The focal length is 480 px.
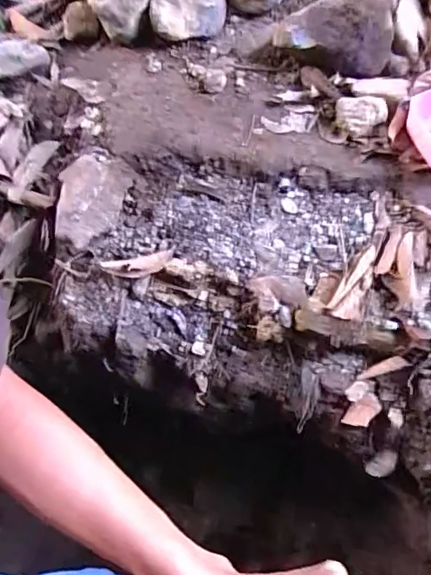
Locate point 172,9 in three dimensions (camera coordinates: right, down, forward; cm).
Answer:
(-6.7, -43.4, 73.3)

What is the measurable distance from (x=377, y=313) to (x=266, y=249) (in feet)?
0.55

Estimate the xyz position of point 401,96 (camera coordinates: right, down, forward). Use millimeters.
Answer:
(268, -274, 674)

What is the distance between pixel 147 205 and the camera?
2.247 feet

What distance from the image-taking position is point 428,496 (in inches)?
25.91

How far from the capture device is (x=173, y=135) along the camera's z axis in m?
0.69

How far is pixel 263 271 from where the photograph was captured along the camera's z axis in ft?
2.16

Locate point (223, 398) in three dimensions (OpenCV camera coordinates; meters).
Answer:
(0.012, 0.158, 0.703)

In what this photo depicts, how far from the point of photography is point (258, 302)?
0.65 metres

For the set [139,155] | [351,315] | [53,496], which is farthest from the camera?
[139,155]

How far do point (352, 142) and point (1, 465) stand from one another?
0.57 m

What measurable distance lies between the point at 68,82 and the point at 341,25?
0.43 metres

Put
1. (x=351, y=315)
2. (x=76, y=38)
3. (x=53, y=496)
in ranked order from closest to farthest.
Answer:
1. (x=53, y=496)
2. (x=351, y=315)
3. (x=76, y=38)

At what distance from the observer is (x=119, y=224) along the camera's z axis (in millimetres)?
684

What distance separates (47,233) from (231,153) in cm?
31.7

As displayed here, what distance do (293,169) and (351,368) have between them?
0.917 feet

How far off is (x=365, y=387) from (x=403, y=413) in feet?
0.19

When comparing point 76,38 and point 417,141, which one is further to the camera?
point 76,38

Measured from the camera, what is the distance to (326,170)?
2.170 ft

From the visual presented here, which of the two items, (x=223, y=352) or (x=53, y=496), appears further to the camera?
(x=223, y=352)

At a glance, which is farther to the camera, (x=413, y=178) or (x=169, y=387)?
(x=169, y=387)

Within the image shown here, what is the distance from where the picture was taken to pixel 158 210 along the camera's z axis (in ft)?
2.23

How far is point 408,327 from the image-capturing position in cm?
59.6
